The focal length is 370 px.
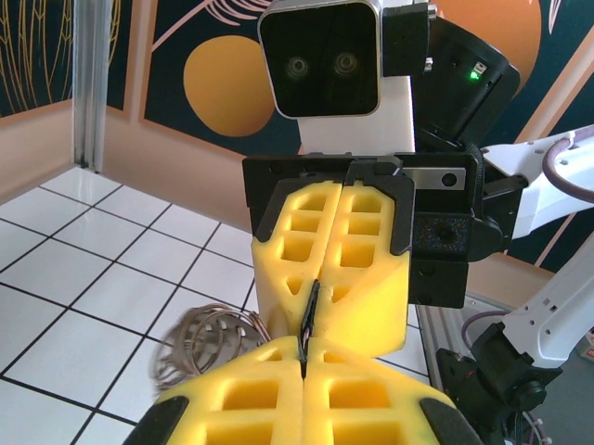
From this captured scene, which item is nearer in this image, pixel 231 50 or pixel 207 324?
pixel 207 324

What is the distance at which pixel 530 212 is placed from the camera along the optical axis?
0.26 m

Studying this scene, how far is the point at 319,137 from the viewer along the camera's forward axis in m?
0.16

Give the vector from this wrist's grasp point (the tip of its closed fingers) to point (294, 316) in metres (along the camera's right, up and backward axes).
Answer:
(-0.002, 0.009, -0.005)

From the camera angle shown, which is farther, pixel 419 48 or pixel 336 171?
pixel 336 171

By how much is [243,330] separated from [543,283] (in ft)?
2.12

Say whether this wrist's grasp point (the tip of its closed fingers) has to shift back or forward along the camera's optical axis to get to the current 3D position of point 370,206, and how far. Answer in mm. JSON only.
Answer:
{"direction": "forward", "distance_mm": 37}

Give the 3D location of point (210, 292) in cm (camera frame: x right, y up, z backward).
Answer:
(-12.7, -10.2, -54.8)

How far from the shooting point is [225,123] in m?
0.70

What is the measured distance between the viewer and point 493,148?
289mm

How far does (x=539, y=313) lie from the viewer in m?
0.43

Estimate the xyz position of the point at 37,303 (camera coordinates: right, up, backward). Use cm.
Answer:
(-31.1, -9.6, -43.9)

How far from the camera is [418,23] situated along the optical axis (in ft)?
0.41

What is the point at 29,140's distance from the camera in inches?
23.93

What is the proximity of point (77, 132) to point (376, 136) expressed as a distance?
2.429ft

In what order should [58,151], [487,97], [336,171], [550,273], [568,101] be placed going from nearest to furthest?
[336,171], [487,97], [568,101], [58,151], [550,273]

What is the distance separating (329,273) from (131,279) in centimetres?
48.1

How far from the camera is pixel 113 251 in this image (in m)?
0.55

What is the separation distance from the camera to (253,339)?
495 mm

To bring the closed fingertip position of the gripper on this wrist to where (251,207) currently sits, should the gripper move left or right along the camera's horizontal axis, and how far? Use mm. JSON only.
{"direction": "left", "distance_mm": 22}

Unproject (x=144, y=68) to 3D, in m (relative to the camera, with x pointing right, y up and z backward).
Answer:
(-0.277, 0.288, -0.670)

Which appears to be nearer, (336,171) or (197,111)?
(336,171)

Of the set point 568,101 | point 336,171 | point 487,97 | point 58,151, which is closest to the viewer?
point 336,171

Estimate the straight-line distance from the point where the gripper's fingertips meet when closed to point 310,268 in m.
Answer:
0.03

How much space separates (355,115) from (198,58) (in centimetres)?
59.6

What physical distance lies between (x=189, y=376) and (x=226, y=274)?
0.19 metres

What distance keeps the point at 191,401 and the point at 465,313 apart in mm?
766
